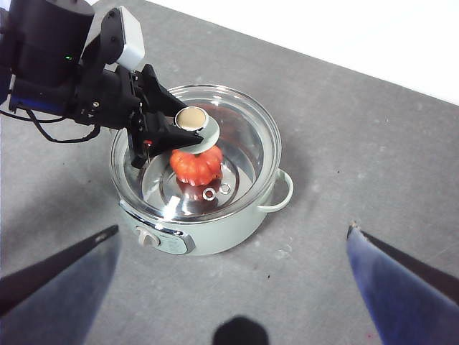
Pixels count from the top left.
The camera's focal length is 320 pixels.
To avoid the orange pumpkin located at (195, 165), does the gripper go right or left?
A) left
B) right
B
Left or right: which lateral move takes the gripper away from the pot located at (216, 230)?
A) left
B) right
B
